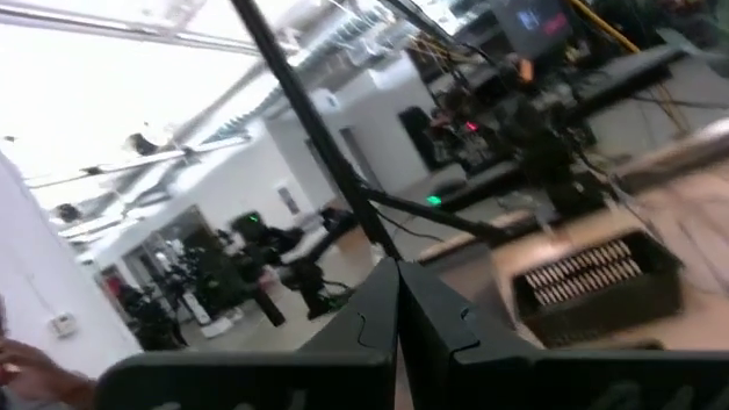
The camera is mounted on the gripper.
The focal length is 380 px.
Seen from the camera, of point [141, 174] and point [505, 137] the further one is point [141, 174].
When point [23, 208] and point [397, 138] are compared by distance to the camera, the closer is point [23, 208].
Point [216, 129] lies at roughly 4.62 m from the camera.
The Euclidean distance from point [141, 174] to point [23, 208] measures 1.94 m.
